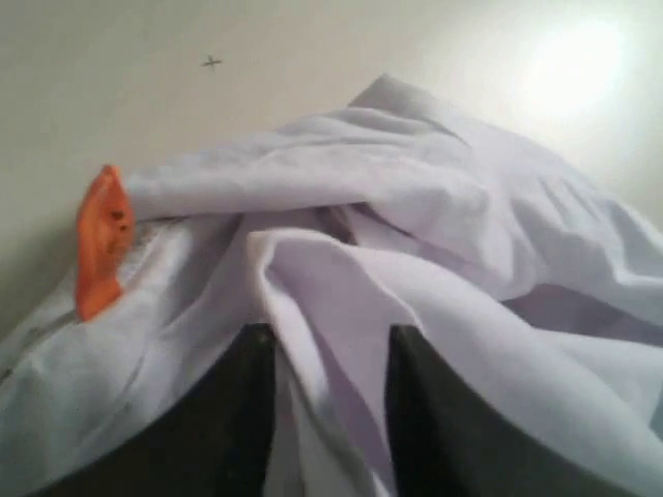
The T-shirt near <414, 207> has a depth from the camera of 18 cm.
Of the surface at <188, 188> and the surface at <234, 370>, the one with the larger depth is the surface at <188, 188>.
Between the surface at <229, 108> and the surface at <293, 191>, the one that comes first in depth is the surface at <293, 191>.
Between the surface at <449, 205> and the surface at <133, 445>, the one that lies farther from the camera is the surface at <449, 205>.
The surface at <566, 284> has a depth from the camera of 22 cm.
